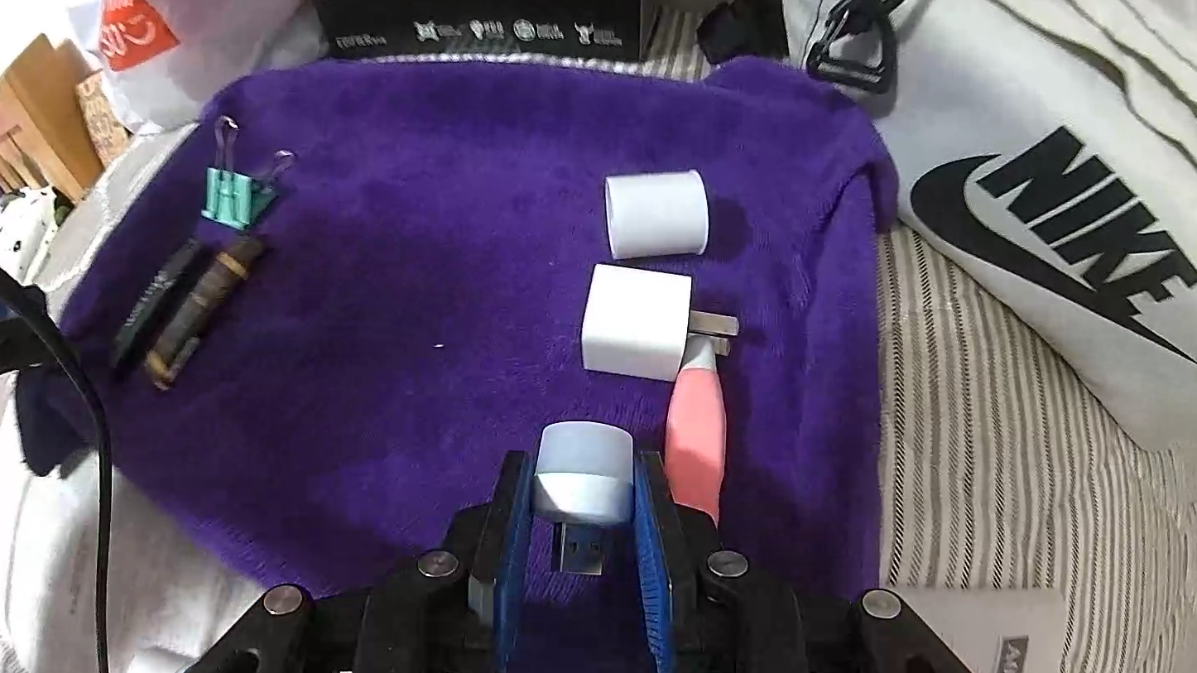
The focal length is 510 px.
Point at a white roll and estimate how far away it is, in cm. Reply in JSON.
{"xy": [656, 212], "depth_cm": 15.9}
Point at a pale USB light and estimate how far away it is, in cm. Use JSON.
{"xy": [579, 469], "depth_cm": 10.8}
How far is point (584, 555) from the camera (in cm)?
11.0
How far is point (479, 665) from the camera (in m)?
0.063
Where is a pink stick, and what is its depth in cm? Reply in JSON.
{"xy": [697, 427], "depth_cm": 13.3}
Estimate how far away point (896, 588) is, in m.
0.120
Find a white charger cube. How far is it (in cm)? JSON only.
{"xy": [639, 319], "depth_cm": 13.7}
